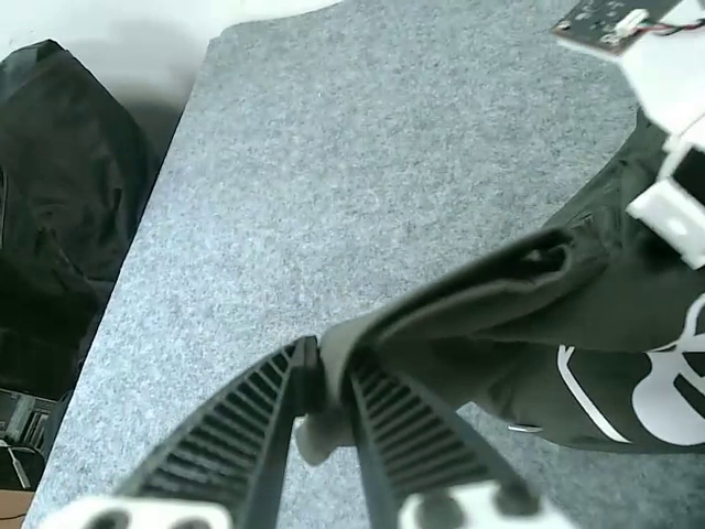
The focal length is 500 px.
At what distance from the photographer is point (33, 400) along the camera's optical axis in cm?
142.8

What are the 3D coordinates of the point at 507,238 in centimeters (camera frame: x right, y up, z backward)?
(10.7, 1.8, -33.9)

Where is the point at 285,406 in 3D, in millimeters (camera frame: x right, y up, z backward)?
(-14, -31, -108)

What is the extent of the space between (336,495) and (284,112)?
1.194ft

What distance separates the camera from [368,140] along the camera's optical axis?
0.44 meters

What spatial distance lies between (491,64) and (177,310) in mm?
348

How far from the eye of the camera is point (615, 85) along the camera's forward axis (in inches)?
13.71

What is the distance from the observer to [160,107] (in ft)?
2.51

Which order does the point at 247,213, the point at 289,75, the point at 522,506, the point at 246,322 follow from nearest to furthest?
the point at 522,506, the point at 246,322, the point at 247,213, the point at 289,75

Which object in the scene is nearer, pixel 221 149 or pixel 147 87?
pixel 221 149

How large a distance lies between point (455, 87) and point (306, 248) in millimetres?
183

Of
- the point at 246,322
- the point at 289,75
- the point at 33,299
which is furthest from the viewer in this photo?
the point at 33,299

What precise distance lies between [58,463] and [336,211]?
33.8cm

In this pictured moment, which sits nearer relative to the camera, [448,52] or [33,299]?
[448,52]

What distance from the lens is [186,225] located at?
50.7 centimetres

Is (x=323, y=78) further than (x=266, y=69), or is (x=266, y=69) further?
(x=266, y=69)

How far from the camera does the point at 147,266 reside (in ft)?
1.67

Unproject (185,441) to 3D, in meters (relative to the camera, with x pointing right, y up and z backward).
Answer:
(-0.030, -0.032, -0.092)

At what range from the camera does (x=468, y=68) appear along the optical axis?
1.375ft

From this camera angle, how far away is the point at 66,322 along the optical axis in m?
1.00

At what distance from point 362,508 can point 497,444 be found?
9.3 cm

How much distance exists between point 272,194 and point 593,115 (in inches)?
10.76

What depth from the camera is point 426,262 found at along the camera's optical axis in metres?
0.36
